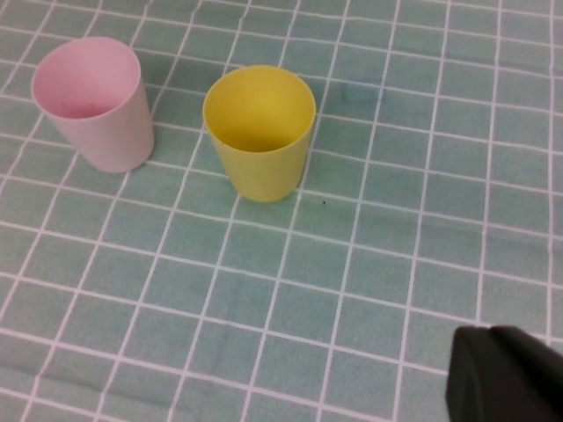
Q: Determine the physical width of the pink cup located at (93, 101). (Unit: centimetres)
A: 7.4
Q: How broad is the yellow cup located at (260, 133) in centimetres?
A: 7.6
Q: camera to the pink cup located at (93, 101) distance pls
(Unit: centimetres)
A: 43.9
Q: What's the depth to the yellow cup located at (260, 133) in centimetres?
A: 43.6
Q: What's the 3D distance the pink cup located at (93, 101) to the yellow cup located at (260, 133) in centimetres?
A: 13.9
